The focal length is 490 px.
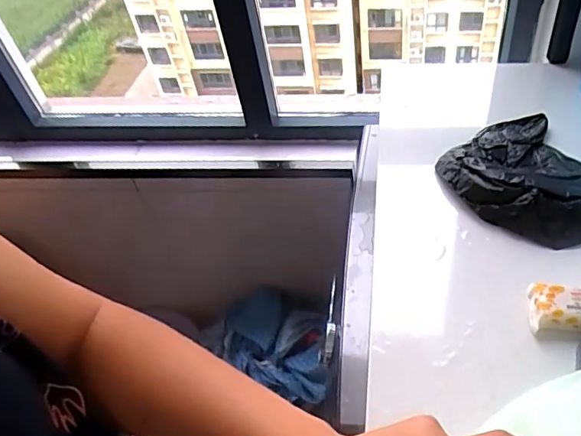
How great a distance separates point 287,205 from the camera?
117.6cm

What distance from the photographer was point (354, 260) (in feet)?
2.28

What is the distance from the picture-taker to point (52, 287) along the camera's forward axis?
35.5 cm

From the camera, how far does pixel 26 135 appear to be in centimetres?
127.2

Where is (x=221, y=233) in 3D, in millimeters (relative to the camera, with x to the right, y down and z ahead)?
(-170, 42, 1306)

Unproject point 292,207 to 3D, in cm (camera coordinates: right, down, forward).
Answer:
(1.0, -2.3, 117.8)

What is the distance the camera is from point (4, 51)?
118.3 cm

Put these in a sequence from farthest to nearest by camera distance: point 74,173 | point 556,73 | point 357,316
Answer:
point 74,173 → point 556,73 → point 357,316

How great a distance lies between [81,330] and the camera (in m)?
0.36

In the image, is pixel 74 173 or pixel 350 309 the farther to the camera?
pixel 74 173

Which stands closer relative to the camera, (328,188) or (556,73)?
(556,73)

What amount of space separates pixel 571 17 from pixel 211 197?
841mm

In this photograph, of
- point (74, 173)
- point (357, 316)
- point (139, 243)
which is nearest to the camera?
point (357, 316)

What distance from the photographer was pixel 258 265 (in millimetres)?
1365

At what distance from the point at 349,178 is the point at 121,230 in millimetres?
643

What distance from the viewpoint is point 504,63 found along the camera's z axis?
87.5cm

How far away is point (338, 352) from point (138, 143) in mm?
792

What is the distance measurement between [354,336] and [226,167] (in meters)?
0.65

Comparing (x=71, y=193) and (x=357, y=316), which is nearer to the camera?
(x=357, y=316)

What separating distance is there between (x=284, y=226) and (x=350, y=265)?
22.07 inches

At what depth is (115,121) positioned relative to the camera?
1.26m

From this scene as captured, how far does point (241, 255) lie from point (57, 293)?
0.99 m

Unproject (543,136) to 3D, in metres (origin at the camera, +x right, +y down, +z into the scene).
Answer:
(0.377, -0.122, 0.681)
